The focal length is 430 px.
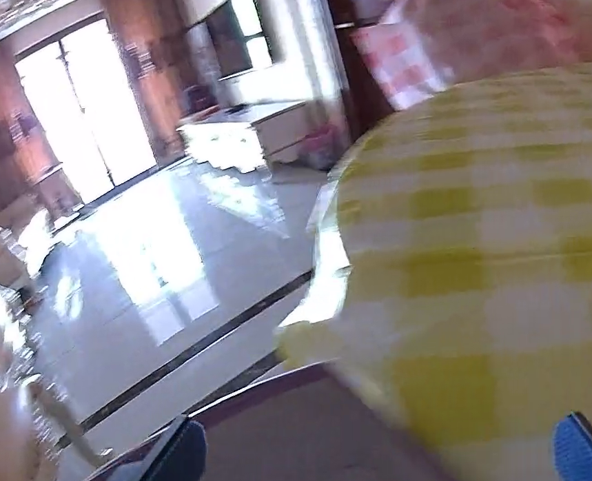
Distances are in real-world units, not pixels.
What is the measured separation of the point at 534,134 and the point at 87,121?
495.9 centimetres

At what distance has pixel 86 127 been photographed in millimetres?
4410

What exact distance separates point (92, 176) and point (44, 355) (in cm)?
295.5

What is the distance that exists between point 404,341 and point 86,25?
5283mm

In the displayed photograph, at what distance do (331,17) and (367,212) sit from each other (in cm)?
244.0

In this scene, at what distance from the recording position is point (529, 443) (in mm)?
152

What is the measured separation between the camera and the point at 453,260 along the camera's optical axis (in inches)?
11.51

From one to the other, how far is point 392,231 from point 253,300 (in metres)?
1.56

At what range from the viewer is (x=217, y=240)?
2575 mm

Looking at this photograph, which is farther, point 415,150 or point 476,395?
point 415,150

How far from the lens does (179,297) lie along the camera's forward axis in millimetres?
2123

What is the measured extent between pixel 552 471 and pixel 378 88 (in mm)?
2682

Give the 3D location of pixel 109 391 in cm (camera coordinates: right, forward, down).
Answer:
(-83.3, 163.5, 60.9)

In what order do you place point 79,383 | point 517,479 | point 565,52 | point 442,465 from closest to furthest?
point 517,479, point 442,465, point 565,52, point 79,383

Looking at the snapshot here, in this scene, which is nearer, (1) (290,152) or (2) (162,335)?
(2) (162,335)

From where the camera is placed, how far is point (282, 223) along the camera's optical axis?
2473 mm

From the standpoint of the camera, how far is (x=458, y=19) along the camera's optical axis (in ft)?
3.76

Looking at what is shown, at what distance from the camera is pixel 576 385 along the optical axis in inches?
6.54

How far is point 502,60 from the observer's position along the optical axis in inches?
44.37

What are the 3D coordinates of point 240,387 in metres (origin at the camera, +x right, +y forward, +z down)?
(-0.206, 1.409, 0.500)

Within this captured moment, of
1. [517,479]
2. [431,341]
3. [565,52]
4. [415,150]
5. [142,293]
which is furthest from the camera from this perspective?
[142,293]

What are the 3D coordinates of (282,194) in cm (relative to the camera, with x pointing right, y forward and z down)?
(-9.3, 288.9, -31.2)

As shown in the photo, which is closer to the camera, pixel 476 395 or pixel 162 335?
pixel 476 395
